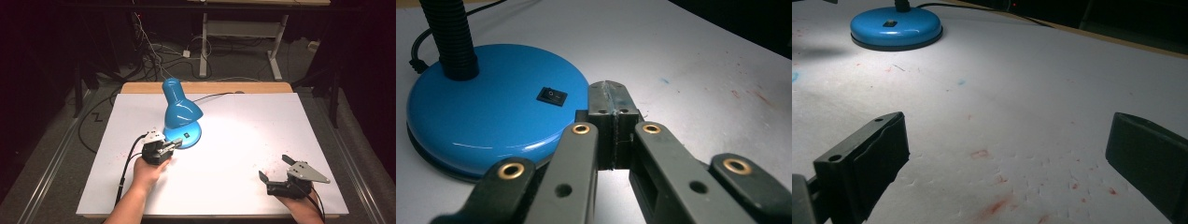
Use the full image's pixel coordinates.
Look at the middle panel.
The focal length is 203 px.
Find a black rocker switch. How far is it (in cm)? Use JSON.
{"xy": [552, 96], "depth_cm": 16.2}
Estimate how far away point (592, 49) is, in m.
0.275
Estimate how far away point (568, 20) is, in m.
0.318
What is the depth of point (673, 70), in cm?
28.4
